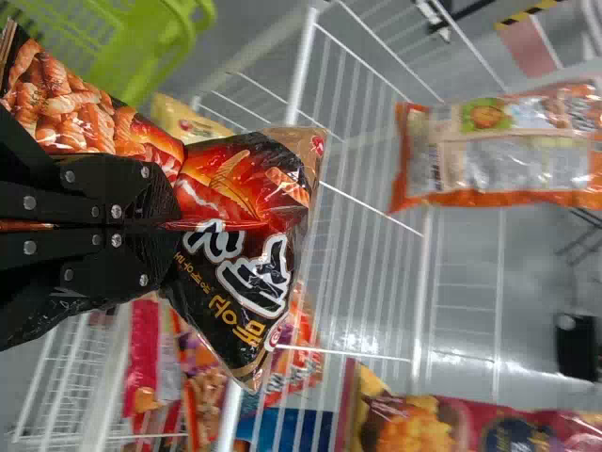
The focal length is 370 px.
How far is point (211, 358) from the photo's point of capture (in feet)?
1.479

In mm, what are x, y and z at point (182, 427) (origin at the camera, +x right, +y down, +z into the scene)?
(-156, 259, 466)

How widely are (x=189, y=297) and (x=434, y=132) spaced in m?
0.344

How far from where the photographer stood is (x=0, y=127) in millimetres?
95

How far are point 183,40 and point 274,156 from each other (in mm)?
167

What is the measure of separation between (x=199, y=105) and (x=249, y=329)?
19.81 inches

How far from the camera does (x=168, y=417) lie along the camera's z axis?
48.0cm

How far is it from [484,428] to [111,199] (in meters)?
0.352

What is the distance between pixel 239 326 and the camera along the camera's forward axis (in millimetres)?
173

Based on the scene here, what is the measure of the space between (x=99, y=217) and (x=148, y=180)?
34mm

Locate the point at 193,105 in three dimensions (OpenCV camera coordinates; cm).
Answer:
(-17.7, -18.6, 58.3)

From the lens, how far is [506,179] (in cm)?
37.8

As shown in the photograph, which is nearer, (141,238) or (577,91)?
(141,238)

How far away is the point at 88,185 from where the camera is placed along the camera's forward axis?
0.120 metres

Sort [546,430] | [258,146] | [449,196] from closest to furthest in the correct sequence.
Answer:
[258,146], [546,430], [449,196]

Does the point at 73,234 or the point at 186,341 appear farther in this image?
the point at 186,341

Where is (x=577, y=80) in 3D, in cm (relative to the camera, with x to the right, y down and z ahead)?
(31.2, -16.5, 42.1)

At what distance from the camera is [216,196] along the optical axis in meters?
0.196

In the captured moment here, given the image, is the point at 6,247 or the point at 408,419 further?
the point at 408,419

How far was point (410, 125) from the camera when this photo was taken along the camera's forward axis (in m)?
0.450

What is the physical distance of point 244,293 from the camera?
174 mm

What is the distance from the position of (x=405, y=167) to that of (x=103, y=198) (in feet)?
1.210

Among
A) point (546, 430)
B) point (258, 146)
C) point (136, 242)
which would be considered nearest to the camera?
point (136, 242)
